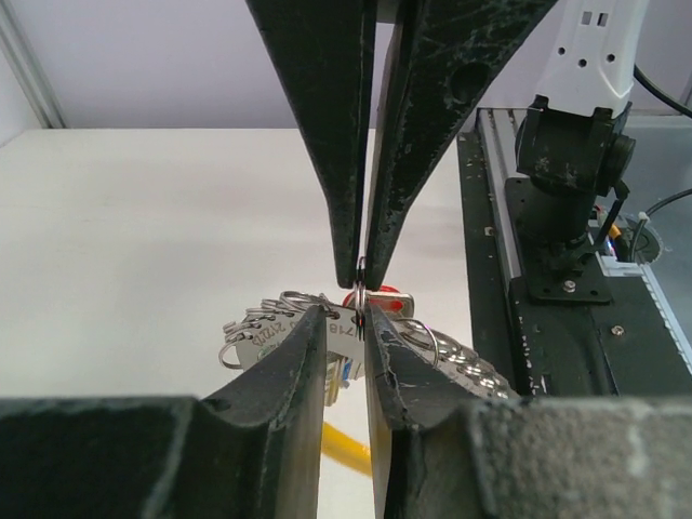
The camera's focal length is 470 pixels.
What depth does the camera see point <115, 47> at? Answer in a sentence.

It's 72.5 cm away.

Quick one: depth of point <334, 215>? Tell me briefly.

12.0 cm from the camera.

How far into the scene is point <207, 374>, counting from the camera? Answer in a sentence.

It's 37.5 cm away.

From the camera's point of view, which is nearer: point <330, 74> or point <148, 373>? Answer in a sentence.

Point <330, 74> is closer.

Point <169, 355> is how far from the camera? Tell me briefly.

Estimated at 39.3 cm.

